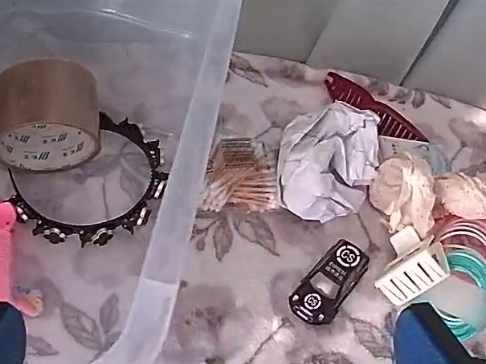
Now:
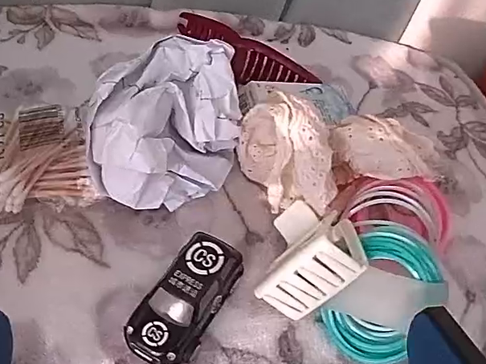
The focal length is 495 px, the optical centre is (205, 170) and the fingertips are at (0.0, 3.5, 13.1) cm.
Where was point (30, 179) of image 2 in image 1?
[230, 189]
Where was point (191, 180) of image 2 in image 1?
[339, 204]
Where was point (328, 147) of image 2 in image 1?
[433, 193]
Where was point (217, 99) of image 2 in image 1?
[366, 151]
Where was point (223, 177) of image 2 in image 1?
[359, 204]
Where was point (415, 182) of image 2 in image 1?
out of view
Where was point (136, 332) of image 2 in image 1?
[299, 299]
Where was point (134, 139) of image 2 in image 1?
[315, 173]
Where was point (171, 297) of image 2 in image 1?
[325, 279]
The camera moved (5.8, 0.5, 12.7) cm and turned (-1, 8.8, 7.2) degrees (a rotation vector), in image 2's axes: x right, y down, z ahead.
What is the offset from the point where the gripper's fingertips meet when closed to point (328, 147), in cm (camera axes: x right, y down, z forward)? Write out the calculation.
Same point in image 1: (433, 193)
Lens distortion: too large to triangulate
Depth ≈ 25.2 cm
Right of the camera = (x − centre x) × depth ÷ focal length = (328 − 205) × 25.2 ÷ 495 = 6.3 cm
Down from the camera = (y − centre y) × depth ÷ focal length = (147 − 170) × 25.2 ÷ 495 = -1.2 cm
Offset = (right, down, depth) − fingertips = (6.3, -1.2, 25.2) − (0.0, 3.5, 13.1) = (6.3, -4.7, 12.1) cm
Between the fingers? no
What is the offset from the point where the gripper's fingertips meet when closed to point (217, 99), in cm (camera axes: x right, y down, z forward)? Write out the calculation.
Same point in image 1: (366, 151)
Lens distortion: too large to triangulate
Depth ≈ 25.9 cm
Right of the camera = (x − centre x) × depth ÷ focal length = (217 − 205) × 25.9 ÷ 495 = 0.6 cm
Down from the camera = (y − centre y) × depth ÷ focal length = (99 − 170) × 25.9 ÷ 495 = -3.7 cm
Offset = (right, down, depth) − fingertips = (0.6, -3.7, 25.9) − (0.0, 3.5, 13.1) = (0.6, -7.2, 12.8) cm
Between the fingers? no
